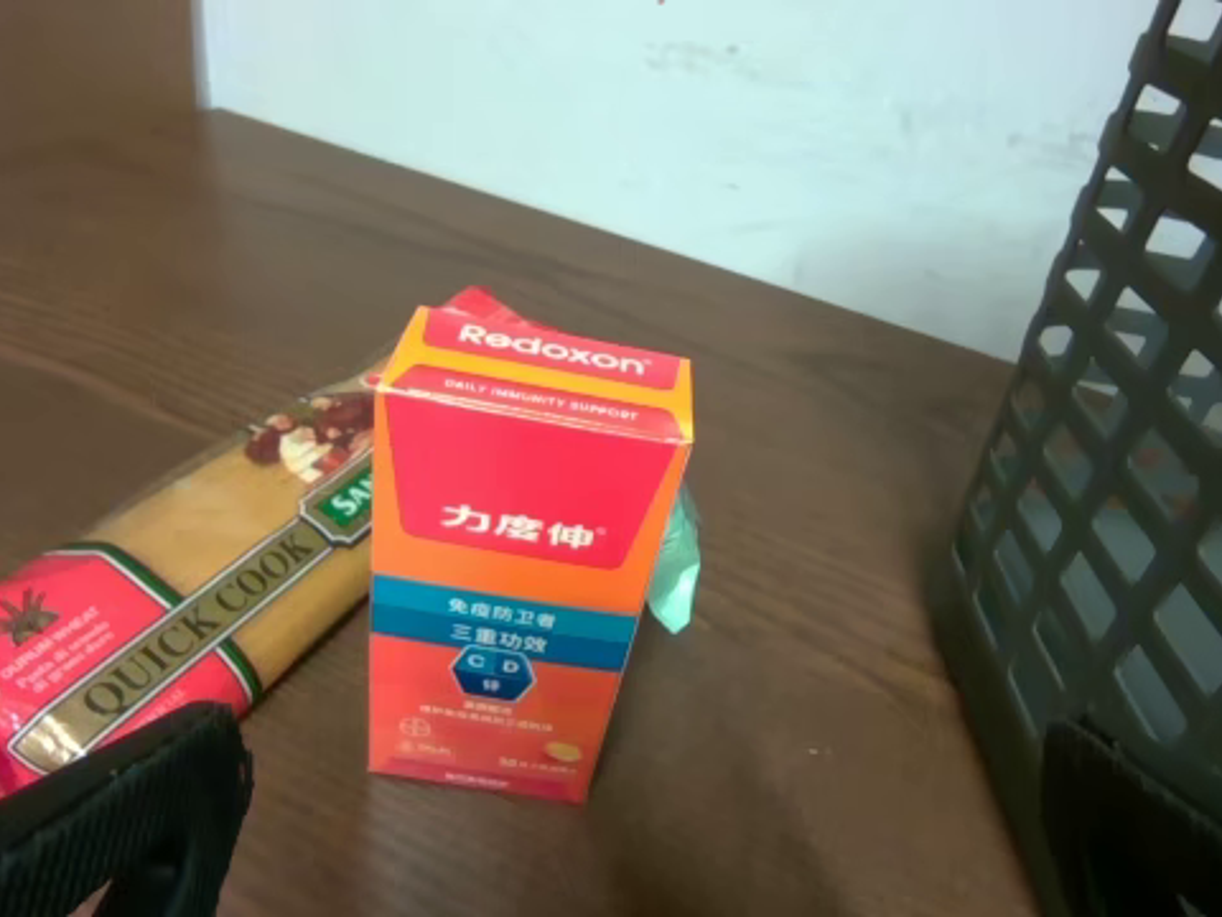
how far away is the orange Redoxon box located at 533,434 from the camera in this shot about 17.7cm
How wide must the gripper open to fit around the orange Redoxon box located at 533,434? about 6.5cm
